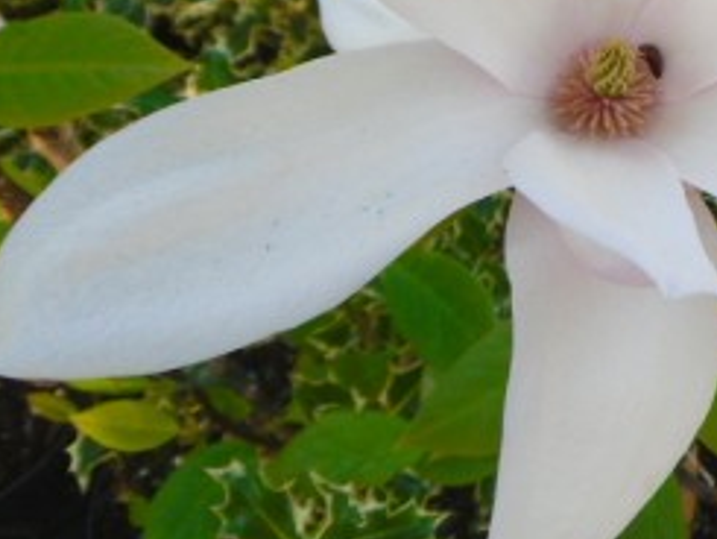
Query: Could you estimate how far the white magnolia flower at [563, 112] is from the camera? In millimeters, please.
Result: It's 322 millimeters away.
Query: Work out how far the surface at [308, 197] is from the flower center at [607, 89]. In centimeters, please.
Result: Around 5.0 centimeters, point to point.
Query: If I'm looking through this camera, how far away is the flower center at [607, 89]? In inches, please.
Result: About 12.8 inches from the camera.
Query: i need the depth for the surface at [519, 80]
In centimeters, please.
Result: About 32.0 centimeters from the camera.
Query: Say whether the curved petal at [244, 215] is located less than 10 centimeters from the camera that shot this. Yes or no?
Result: No
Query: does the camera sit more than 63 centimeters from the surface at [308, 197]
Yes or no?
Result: No
